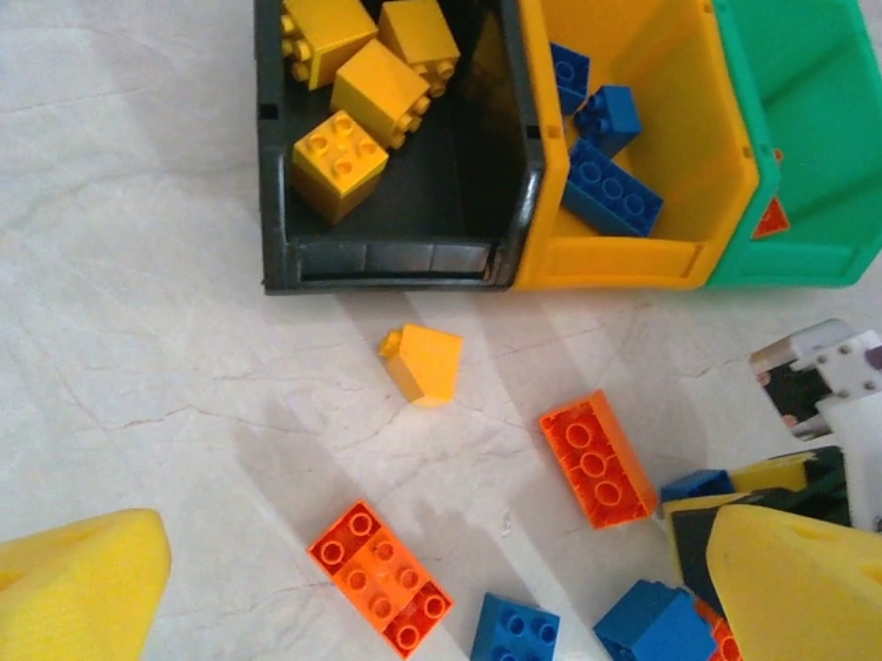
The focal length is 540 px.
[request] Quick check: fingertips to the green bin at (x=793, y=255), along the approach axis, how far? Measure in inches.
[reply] That'd be 9.2 inches.
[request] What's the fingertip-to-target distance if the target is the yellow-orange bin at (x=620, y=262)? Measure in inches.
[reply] My estimate: 8.9 inches.
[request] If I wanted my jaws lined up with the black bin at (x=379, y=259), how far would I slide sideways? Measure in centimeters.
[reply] About 2.5 centimeters left, I think.
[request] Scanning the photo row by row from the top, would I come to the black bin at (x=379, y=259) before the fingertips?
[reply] Yes.
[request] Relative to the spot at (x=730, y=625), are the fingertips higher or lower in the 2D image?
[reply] In the 2D image, the fingertips appear higher than the spot at (x=730, y=625).
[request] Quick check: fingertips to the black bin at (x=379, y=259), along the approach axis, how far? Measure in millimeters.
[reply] Roughly 169 millimeters.
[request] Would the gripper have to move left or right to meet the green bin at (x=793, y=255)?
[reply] Hmm, right.
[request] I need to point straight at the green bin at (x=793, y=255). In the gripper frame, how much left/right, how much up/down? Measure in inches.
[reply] You'd move 8.3 inches right and 1.0 inches down.
